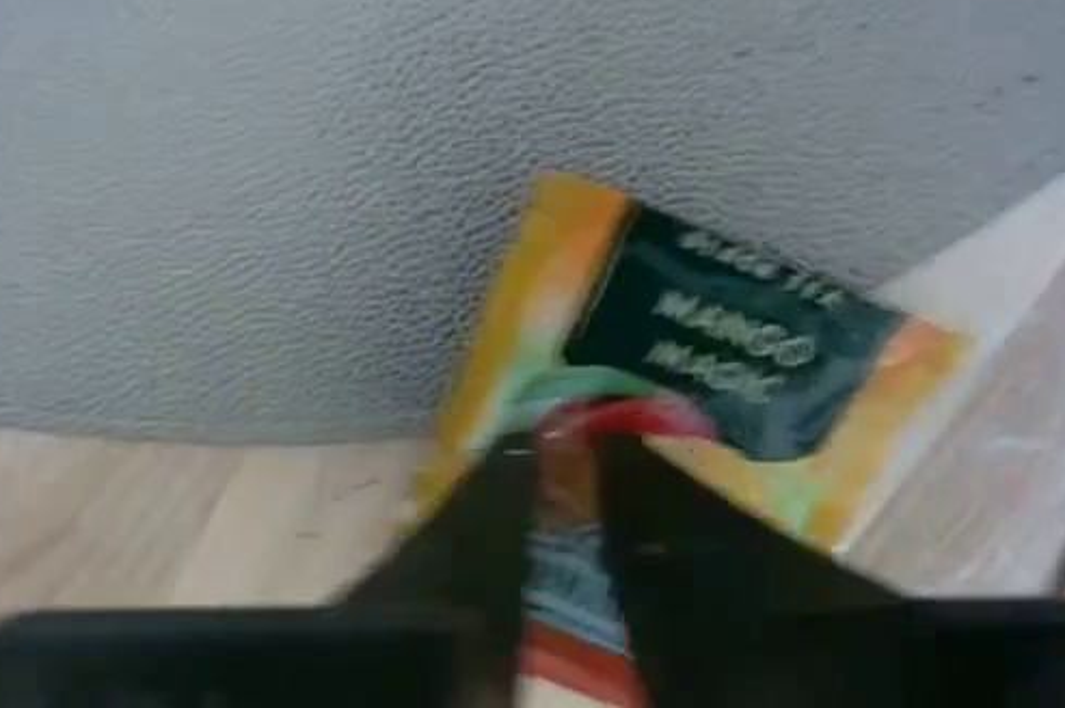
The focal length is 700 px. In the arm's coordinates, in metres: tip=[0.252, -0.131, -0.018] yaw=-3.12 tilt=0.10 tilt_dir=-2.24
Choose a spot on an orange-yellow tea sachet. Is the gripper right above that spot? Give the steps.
Orange-yellow tea sachet: at (724, 342)
Going straight down, the gripper lands at: (556, 448)
Offset right in the image ≈ 0.018 m
Offset up in the image ≈ 0.022 m
Image right, in the arm's axes = (cos(yaw), sin(yaw)) = (cos(-3.12), sin(-3.12)) = (-1.000, -0.022)
Image up, in the arm's axes = (-sin(yaw), cos(yaw)) = (0.022, -1.000)
Move = offset right * image right + offset up * image up = 0.018 * (-1.000, -0.022) + 0.022 * (0.022, -1.000) = (-0.018, -0.022) m
Goal = tip + move = (0.252, -0.131) + (-0.018, -0.022) = (0.234, -0.153) m
Length of the move = sqrt((-0.018)^2 + (-0.022)^2) = 0.028 m
Lined up (within 0.02 m)? 0.028 >= 0.02, so no
